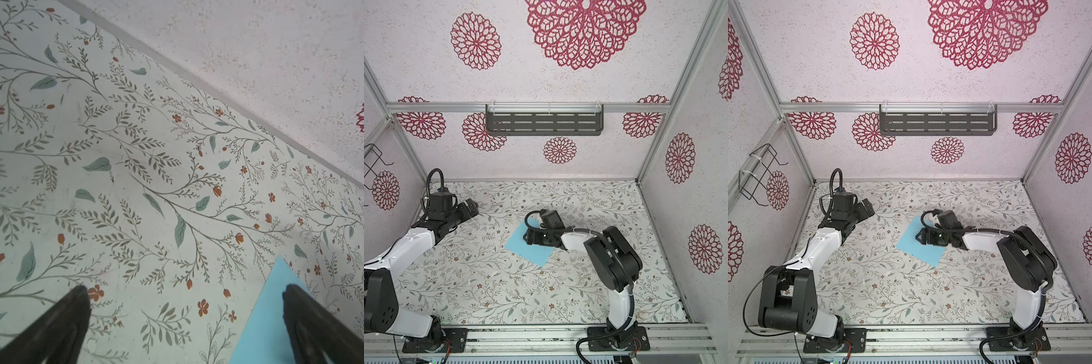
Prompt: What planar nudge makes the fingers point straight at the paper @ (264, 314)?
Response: Right: 10.9 centimetres, down: 19.9 centimetres

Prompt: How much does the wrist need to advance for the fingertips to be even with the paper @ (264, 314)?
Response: 11.3 centimetres

